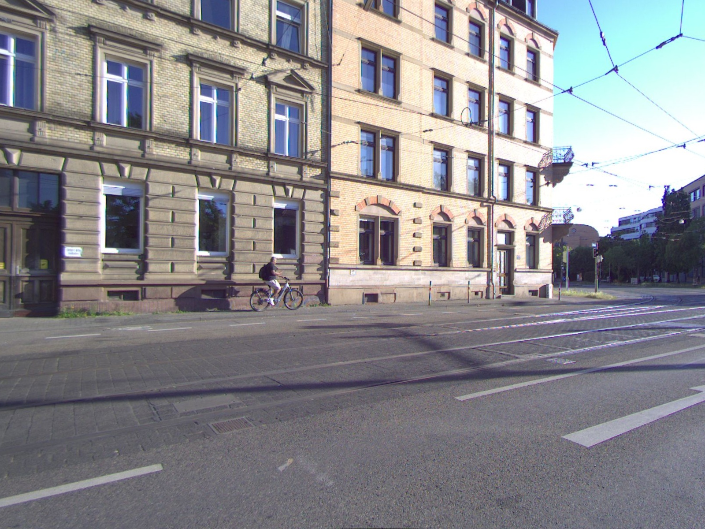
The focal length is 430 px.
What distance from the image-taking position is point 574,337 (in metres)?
8.48

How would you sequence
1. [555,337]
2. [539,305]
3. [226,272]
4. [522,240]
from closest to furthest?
[555,337] → [226,272] → [539,305] → [522,240]

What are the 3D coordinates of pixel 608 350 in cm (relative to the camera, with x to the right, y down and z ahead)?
(426, 138, 692)

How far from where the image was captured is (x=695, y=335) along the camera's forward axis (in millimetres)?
8579

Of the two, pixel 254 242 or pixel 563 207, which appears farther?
pixel 563 207

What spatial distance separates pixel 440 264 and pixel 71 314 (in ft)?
47.5

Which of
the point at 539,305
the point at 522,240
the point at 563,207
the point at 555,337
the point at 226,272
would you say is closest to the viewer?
the point at 555,337

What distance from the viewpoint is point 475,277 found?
71.5 feet

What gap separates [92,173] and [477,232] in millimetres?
16640

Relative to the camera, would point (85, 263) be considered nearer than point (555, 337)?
No

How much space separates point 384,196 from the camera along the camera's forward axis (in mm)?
18575

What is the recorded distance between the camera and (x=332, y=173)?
17238mm

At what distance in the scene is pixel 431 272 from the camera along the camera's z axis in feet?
66.3

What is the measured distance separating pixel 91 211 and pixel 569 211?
77.6 feet

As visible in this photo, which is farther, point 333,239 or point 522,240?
point 522,240

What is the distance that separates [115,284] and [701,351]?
14.7m

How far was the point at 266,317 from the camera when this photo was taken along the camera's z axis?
38.3 feet

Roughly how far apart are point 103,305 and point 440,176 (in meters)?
15.3

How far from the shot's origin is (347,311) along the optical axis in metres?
13.5

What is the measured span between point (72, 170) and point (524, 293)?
19843mm

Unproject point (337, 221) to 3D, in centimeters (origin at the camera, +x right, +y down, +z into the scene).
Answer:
(-58, -165, 1737)

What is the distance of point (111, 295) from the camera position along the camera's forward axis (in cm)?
1331

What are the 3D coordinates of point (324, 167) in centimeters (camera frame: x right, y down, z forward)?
(-105, -365, 1709)
